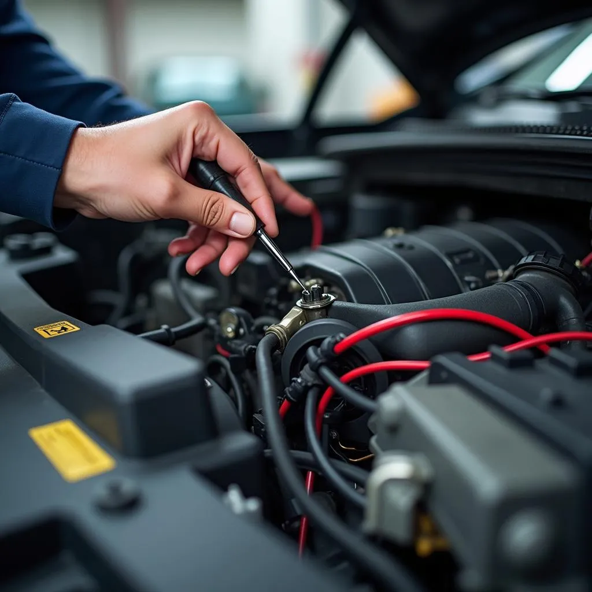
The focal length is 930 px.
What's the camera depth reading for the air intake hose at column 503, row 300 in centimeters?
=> It's 99 cm away.
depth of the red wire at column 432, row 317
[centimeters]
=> Depth: 93 cm.
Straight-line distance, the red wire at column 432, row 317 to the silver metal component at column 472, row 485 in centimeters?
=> Estimated: 26 cm.
